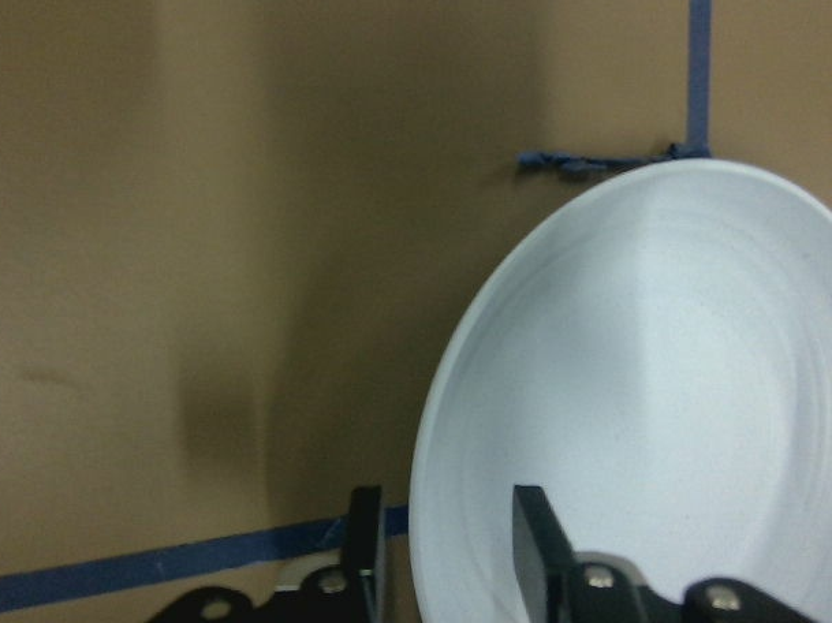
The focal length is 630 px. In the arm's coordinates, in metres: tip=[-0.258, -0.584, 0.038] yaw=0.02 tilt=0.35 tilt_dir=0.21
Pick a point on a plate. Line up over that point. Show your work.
Plate: pixel (635, 369)
Going straight down, the gripper lands at: (413, 493)
Offset right in the picture ~ 0.087 m
Offset up in the picture ~ 0.028 m
Picture right, in the arm's axes = (cos(yaw), sin(yaw)) = (cos(0.02), sin(0.02)) = (1.000, 0.020)
Picture up, in the arm's axes = (-sin(yaw), cos(yaw)) = (-0.020, 1.000)
Move = offset right * picture right + offset up * picture up = 0.087 * (1.000, 0.020) + 0.028 * (-0.020, 1.000) = (0.086, 0.030) m
Goal = tip + move = (-0.258, -0.584) + (0.086, 0.030) = (-0.172, -0.554) m
Distance to move = sqrt(0.086**2 + 0.030**2) = 0.091 m
Already lined up (within 0.02 m)? 0.091 >= 0.02, so no
